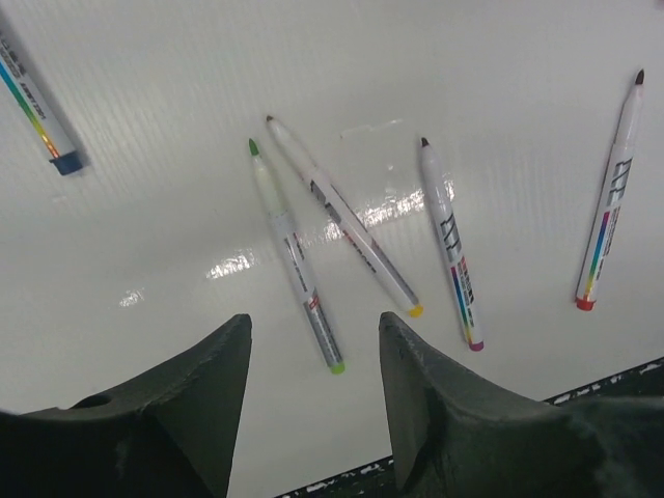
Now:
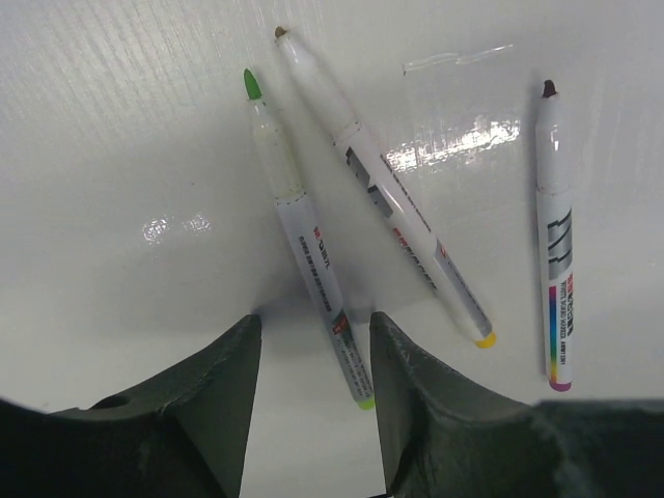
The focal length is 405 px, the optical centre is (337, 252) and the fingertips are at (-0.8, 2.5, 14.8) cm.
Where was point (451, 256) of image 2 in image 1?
[382, 248]
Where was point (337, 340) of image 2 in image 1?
[312, 314]
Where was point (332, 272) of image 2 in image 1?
[306, 263]
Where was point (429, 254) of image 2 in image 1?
[367, 246]
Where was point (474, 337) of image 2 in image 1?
[407, 308]
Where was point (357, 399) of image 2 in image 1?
[330, 365]
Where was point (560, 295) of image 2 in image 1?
[459, 272]
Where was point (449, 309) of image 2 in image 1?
[386, 287]
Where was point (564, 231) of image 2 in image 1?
[451, 227]
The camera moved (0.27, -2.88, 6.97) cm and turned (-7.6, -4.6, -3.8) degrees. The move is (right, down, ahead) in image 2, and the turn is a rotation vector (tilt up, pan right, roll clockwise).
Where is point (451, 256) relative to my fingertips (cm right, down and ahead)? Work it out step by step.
Match in image 1: (382, 248)
Lens distortion: small
Without the rotation = (382, 248) rotated by (7.6, 4.6, 3.8) degrees = (418, 198)
Parallax in y = 198 − 256 = -58 px
Pixels from centre = 198 − 252 = -54 px
Depth = (focal length × move down − pixels from centre × move ahead) / parallax = (405 × (-2.88) − (-54) × 6.97) / (-58) = (-1166.4 − (-376.38)) / (-58) = -790.02 / (-58) = 13.6 cm
Right of the camera = (x − centre x) × depth / focal length = (451 − 337) × 13.6 / 405 = 3.8 cm
Down from the camera = (y − centre y) × depth / focal length = (256 − 252) × 13.6 / 405 = 0.1 cm
Offset = (right, down, depth) − fingertips = (3.8, 0.1, 13.6) − (-0.8, 2.5, 14.8) = (4.6, -2.4, -1.2) cm
Would the fingertips close on that exact spot? no
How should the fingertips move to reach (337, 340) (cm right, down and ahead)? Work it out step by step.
Match in image 1: (312, 314)
Lens distortion: small
Without the rotation = (312, 314) rotated by (7.6, 4.6, 3.8) degrees = (342, 259)
Parallax in y = 259 − 340 = -81 px
Pixels from centre = 259 − 252 = 7 px
Depth = (focal length × move down − pixels from centre × move ahead) / parallax = (405 × (-2.88) − 7 × 6.97) / (-81) = (-1166.4 − 48.79) / (-81) = -1215.19 / (-81) = 15.0 cm
Right of the camera = (x − centre x) × depth / focal length = (337 − 337) × 15.0 / 405 = 0.0 cm
Down from the camera = (y − centre y) × depth / focal length = (340 − 252) × 15.0 / 405 = 3.3 cm
Offset = (right, down, depth) − fingertips = (0.0, 3.3, 15.0) − (-0.8, 2.5, 14.8) = (0.8, 0.8, 0.2) cm
Would the fingertips close on that exact spot? yes
